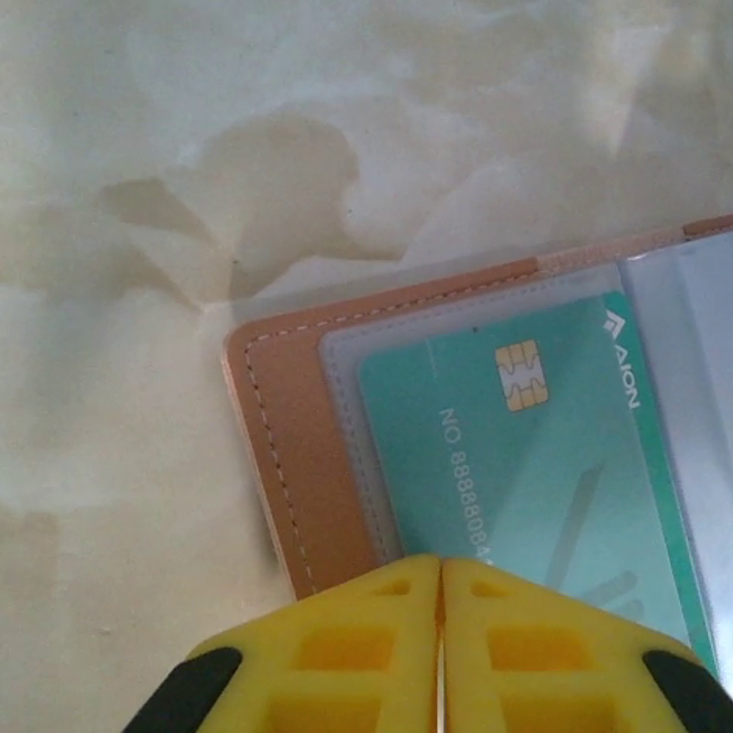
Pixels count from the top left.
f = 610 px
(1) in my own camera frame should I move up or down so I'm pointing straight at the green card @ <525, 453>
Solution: up
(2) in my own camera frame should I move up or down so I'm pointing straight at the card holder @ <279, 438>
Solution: up
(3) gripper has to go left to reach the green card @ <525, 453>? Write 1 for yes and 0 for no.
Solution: 0
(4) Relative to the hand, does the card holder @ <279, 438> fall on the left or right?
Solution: left
